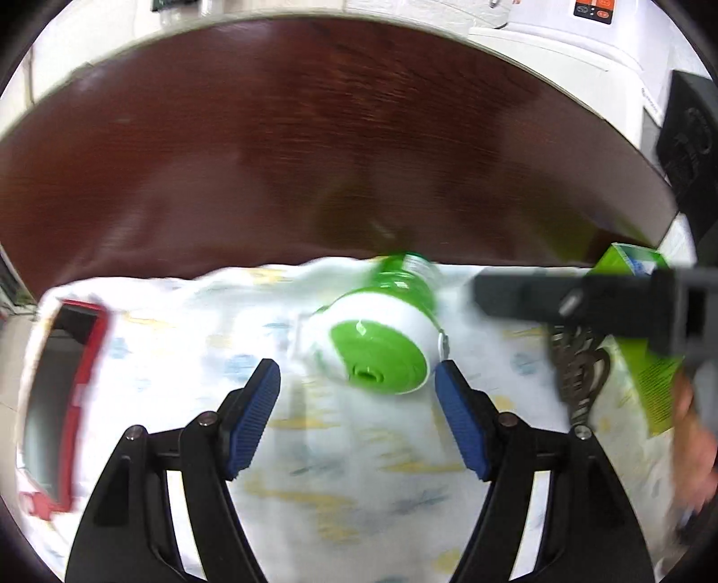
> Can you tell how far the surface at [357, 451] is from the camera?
Around 128 millimetres.
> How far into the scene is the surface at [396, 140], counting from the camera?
Around 120 millimetres.
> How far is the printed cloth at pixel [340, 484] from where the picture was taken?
Around 115 millimetres.
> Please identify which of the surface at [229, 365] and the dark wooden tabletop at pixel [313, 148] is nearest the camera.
The dark wooden tabletop at pixel [313, 148].
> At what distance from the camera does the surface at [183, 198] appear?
Around 119 millimetres.
